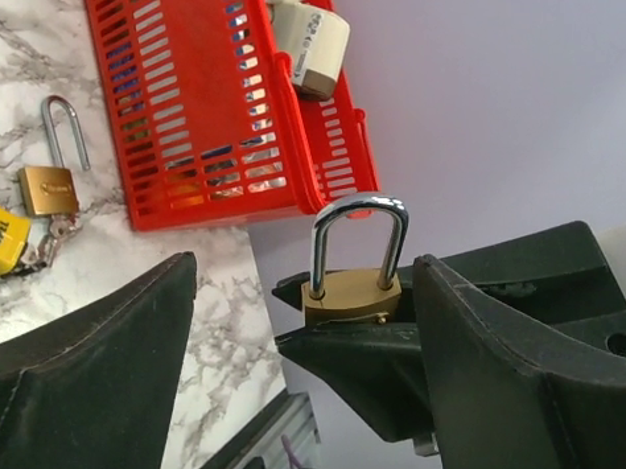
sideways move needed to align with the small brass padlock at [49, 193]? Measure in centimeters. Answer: 24.9 cm to the left
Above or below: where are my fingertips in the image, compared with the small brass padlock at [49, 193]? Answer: Below
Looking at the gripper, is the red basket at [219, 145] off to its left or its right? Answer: Left
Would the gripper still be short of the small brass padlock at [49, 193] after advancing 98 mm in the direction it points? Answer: Yes
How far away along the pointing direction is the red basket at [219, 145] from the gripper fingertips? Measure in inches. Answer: 12.2 in
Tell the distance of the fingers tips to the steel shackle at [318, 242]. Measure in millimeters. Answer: 10 mm
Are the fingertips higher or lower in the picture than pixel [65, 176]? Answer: Lower
